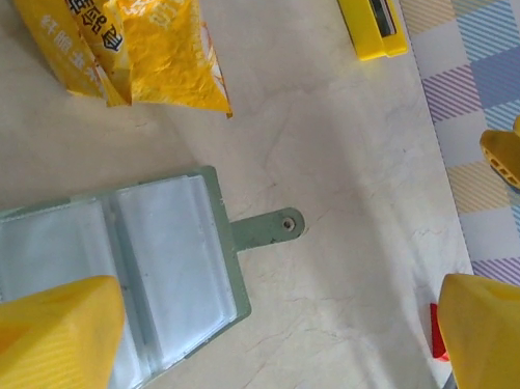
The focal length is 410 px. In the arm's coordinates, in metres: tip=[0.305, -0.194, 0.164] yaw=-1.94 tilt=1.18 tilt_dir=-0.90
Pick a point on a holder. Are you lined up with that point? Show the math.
Holder: pixel (106, 257)
Going straight down, the gripper lands at: (19, 321)
Gap right in the image ≈ 0.029 m
Gap up in the image ≈ 0.031 m
Image right, in the arm's axes = (cos(yaw), sin(yaw)) = (cos(-1.94), sin(-1.94)) = (-0.361, -0.933)
Image up, in the arm's axes = (-sin(yaw), cos(yaw)) = (0.933, -0.361)
Move = gap right * image right + gap up * image up = 0.029 * (-0.361, -0.933) + 0.031 * (0.933, -0.361) = (0.018, -0.038) m
New position = tip + move = (0.305, -0.194) + (0.018, -0.038) = (0.323, -0.232) m
Length of the move = sqrt(0.018^2 + (-0.038)^2) = 0.042 m
Lined up (within 0.02 m)? 0.042 >= 0.02, so no
